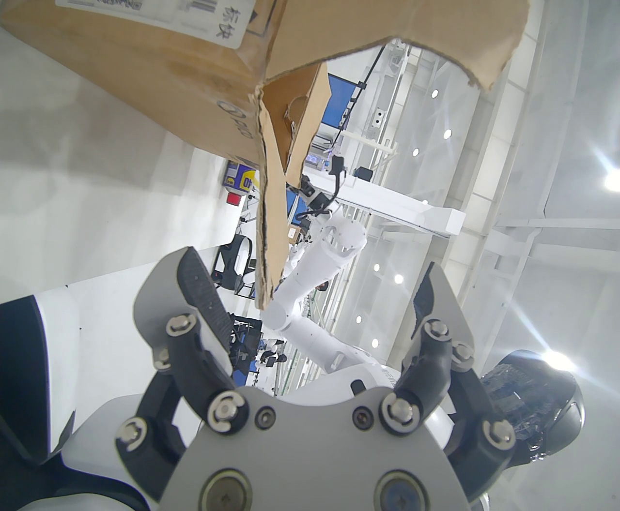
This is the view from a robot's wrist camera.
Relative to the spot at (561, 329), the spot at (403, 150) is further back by 2650 millimeters.
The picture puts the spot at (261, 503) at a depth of 45 millimeters.
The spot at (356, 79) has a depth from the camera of 2897 millimeters.
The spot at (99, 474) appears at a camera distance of 268 millimeters.
